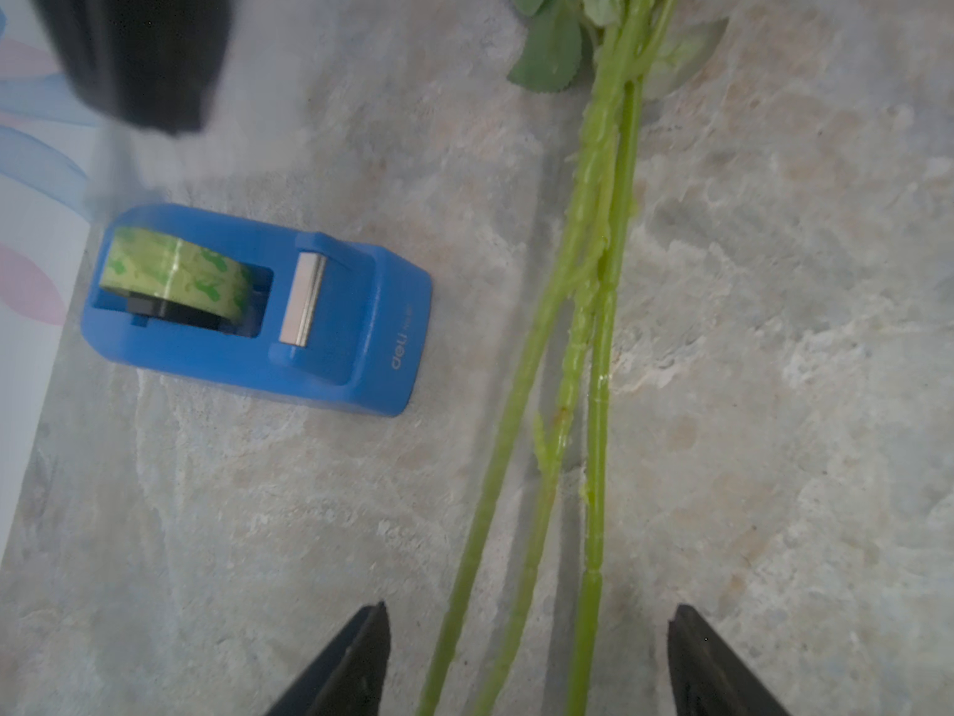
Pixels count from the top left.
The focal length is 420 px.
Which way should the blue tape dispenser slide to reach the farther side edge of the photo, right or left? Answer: right
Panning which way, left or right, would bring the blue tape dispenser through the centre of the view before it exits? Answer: left
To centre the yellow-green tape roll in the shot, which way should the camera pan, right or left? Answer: left
